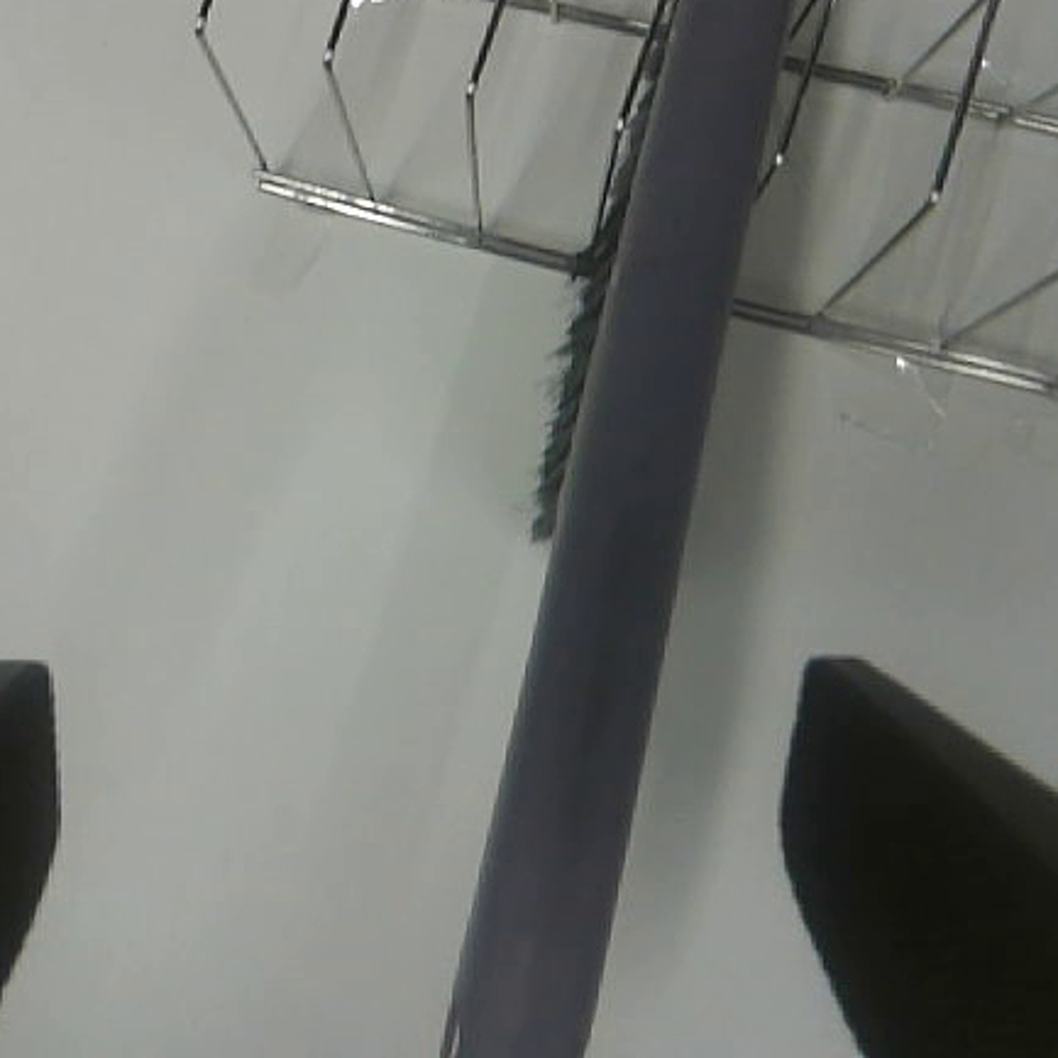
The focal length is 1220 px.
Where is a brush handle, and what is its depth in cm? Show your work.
Pixel: (526, 990)
Edges: (573, 458), (695, 485)
Apparent size = √((695 − 573)² + (485 − 458)²) = 125 px
True size ≈ 2.7 cm
Depth = focal length × true size ÷ apparent size = 1220 × 2.7 ÷ 125 = 26.4 cm
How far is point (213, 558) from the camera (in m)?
0.399
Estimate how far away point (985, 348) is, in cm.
38.4
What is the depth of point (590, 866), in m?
0.251
